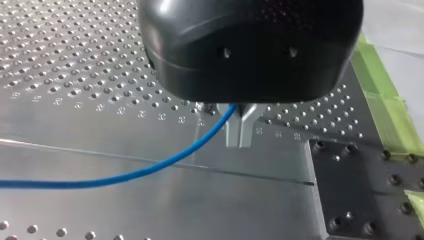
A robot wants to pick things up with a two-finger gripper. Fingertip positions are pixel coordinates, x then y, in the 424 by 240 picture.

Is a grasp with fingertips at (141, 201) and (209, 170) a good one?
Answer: No

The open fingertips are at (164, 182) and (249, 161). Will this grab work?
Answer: No

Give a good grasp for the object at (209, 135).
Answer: [[168, 160], [225, 133]]

